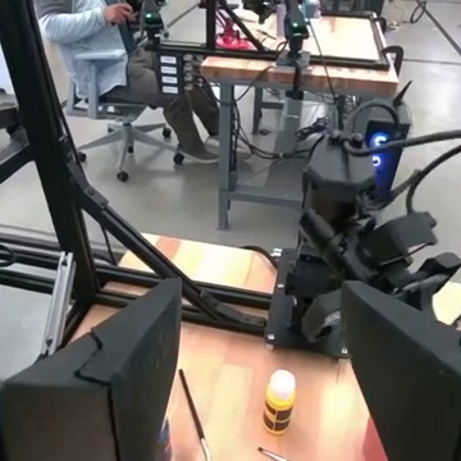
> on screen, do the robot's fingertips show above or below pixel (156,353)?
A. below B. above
B. above
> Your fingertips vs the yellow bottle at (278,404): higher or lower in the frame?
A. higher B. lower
A. higher
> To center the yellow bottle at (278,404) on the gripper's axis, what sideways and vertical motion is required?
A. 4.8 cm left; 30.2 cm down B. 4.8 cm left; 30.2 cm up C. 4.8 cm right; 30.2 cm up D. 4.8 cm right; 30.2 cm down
D. 4.8 cm right; 30.2 cm down
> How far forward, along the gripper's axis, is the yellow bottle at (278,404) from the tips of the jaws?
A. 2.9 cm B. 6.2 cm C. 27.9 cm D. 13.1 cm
C. 27.9 cm
